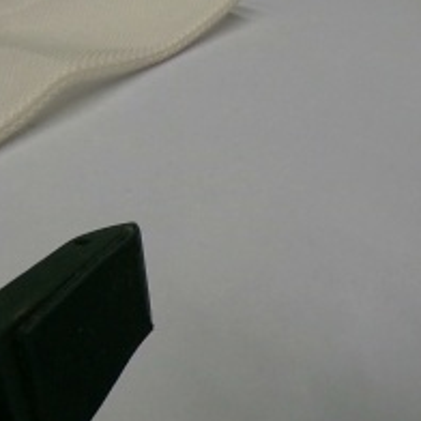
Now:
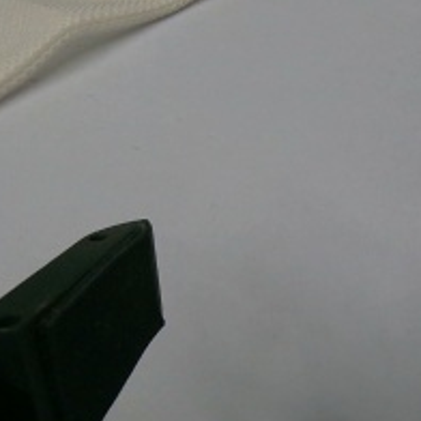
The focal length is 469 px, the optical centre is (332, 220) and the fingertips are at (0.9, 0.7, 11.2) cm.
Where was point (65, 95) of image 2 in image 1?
[62, 140]
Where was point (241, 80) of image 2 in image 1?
[231, 124]
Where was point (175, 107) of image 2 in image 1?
[167, 150]
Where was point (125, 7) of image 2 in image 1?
[119, 55]
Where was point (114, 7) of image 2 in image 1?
[109, 55]
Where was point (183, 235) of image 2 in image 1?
[172, 274]
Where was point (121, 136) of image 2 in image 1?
[115, 179]
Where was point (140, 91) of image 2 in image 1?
[134, 135]
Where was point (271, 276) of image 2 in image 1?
[257, 311]
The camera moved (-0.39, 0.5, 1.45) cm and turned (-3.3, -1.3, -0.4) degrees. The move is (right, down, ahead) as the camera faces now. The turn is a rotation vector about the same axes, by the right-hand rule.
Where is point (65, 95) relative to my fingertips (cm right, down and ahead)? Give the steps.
Match in image 1: (62, 140)
Lens distortion: small
Without the rotation = (62, 140) rotated by (3.3, 1.3, 0.4) degrees = (74, 111)
Parallax in y = 111 − 95 = 16 px
Pixels from centre = 111 − 220 = -109 px
Depth = (focal length × move down − pixels from centre × move ahead) / parallax = (469 × 0.5 − (-109) × 1.45) / 16 = (234.5 − (-158.05)) / 16 = 392.55 / 16 = 24.5 cm
Right of the camera ≈ -14.1 cm
Down from the camera ≈ -6.6 cm
Offset = (right, down, depth) − fingertips = (-14.1, -6.6, 24.5) − (0.9, 0.7, 11.2) = (-15.0, -7.3, 13.3) cm
Would closing now pinch that exact spot? no
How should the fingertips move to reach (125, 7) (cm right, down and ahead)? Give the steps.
Match in image 1: (119, 55)
Lens distortion: small, but there's too little parallax to triangulate reliably
Estimated depth ≈ 28.2 cm
Right of the camera ≈ -12.5 cm
Down from the camera ≈ -13.0 cm
Offset = (right, down, depth) − fingertips = (-12.5, -13.0, 28.2) − (0.9, 0.7, 11.2) = (-13.4, -13.7, 17.0) cm
Would closing now pinch that exact spot? no
